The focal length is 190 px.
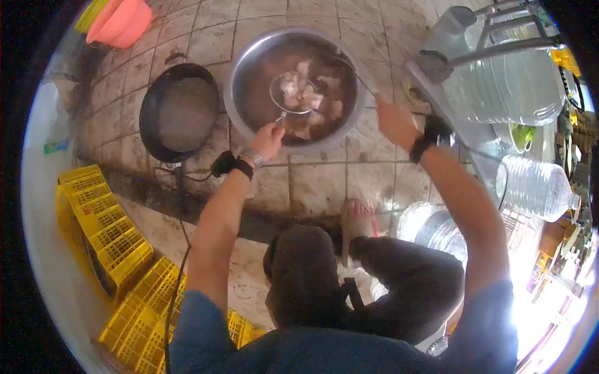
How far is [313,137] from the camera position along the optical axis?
0.605 meters

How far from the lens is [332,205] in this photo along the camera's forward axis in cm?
70.1

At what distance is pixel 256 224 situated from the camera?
2.210 ft

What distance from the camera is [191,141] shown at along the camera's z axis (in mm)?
550

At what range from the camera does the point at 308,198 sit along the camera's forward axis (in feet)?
2.256

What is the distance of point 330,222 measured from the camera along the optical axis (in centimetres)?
71.7

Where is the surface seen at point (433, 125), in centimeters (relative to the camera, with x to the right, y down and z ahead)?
(23.2, -12.0, 30.3)

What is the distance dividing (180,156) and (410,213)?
0.944 m

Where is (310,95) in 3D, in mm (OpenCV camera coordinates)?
(-10, -261, 498)

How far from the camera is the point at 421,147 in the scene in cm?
30.5

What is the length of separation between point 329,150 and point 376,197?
0.262m

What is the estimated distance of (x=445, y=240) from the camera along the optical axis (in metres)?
0.496

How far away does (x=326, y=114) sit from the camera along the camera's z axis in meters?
0.574

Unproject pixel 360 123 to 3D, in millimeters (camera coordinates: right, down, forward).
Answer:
(170, -235, 656)

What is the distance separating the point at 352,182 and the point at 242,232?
0.445 meters

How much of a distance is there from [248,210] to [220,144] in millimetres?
253

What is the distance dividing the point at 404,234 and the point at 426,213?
14.6cm

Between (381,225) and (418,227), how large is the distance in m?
0.167
